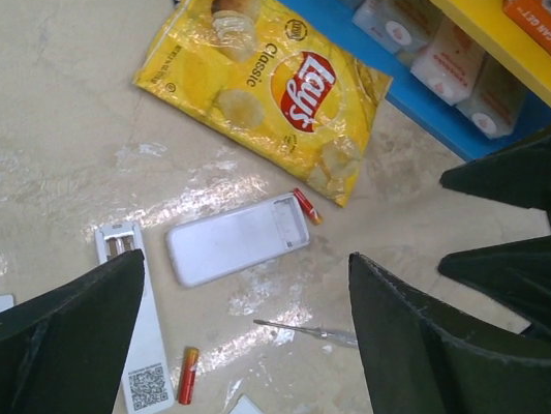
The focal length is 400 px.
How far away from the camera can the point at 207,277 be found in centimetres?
34.6

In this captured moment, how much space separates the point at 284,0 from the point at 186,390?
0.403 meters

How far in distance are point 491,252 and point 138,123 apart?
297mm

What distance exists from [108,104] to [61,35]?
7.3 centimetres

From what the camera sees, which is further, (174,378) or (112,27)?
(112,27)

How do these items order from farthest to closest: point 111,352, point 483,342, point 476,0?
point 476,0
point 111,352
point 483,342

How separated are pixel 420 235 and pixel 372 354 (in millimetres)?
380

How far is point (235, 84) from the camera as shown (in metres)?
0.394

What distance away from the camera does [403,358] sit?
95mm

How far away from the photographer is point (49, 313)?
86 mm

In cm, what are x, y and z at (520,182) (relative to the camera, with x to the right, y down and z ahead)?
(17.7, -1.8, 29.2)

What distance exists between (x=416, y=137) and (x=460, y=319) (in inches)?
17.46

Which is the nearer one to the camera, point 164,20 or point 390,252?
point 164,20

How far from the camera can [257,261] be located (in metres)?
0.368

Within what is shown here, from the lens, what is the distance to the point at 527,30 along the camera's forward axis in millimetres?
379

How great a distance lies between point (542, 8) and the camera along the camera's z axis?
363 mm

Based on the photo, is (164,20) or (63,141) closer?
(63,141)

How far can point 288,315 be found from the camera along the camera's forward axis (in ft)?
1.273

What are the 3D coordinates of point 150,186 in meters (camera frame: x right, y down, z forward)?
(-0.111, -0.018, 0.356)

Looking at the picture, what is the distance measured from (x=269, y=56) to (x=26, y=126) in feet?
0.769

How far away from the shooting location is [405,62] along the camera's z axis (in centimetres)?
48.7

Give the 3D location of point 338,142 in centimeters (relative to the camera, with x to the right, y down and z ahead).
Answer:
(6.5, -6.7, 41.8)

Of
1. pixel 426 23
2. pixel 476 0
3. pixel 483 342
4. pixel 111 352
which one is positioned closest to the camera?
pixel 483 342
